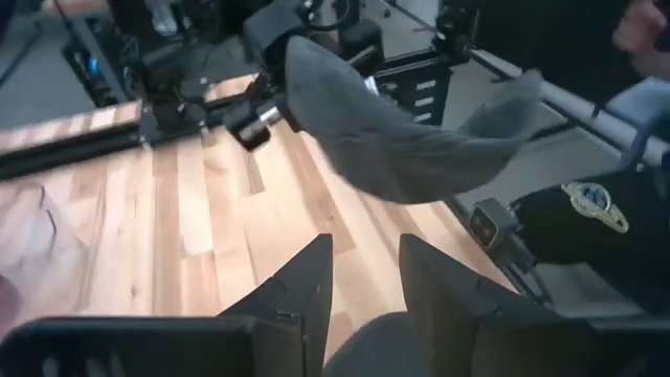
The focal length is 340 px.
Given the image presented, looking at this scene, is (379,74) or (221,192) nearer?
(221,192)

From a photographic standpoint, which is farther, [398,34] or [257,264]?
[398,34]

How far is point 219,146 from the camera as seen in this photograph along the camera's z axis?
61.3 centimetres

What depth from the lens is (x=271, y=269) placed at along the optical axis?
0.422m

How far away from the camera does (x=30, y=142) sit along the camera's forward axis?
2.123 ft

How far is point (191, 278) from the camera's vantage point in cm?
42.3

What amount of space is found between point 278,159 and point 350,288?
268 millimetres

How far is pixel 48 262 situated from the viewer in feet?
1.501

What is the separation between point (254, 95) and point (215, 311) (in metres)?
0.247

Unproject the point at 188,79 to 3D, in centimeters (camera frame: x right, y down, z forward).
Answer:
(-27.3, -20.7, 61.9)

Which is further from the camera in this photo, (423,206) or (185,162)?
(185,162)

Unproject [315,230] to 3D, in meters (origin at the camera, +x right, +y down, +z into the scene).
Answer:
(-0.029, 0.053, 0.459)

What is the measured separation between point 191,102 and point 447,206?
1.635 ft

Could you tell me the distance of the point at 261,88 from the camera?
0.347m

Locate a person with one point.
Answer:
(592,204)

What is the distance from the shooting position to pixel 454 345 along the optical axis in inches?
2.70

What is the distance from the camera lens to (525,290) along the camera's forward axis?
0.376 m
